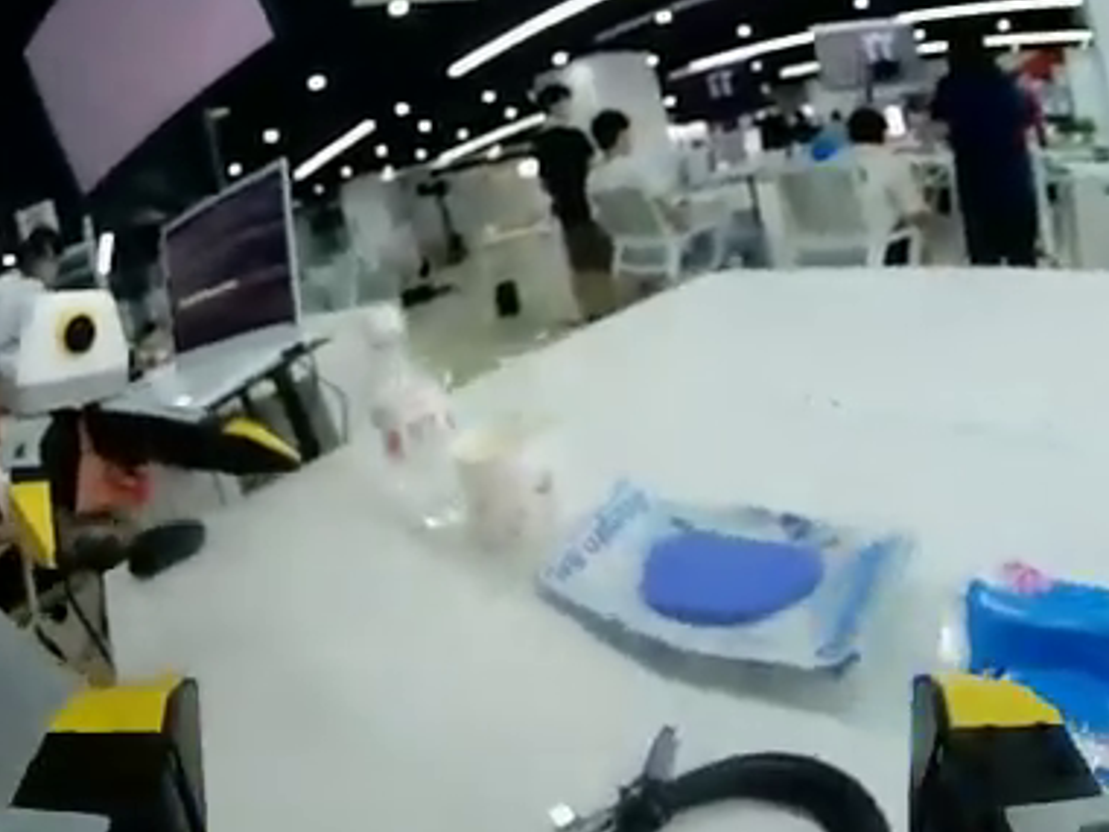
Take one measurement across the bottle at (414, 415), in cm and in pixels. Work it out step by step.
Actual size ≈ 6.0 cm
Endpoints: (376, 425), (449, 407)
Apparent size = sqrt((449 - 376)^2 + (425 - 407)^2) = 75 px
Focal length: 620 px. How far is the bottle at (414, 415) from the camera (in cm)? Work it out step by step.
Depth = focal length * actual size / apparent size = 620 * 6.0 / 75 = 49.6 cm
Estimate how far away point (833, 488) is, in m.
0.395
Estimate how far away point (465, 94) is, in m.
5.359
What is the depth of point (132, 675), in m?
0.368
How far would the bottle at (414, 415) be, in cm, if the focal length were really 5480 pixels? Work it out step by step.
Depth = focal length * actual size / apparent size = 5480 * 6.0 / 75 = 438.4 cm
